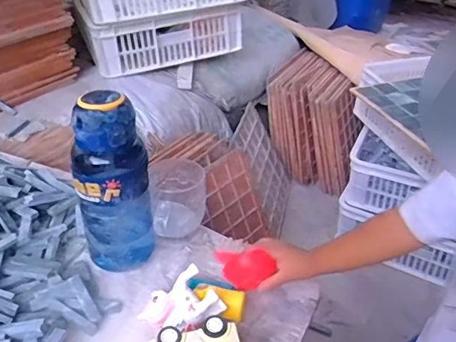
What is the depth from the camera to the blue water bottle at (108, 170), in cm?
58.7
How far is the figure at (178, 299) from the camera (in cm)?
54.4
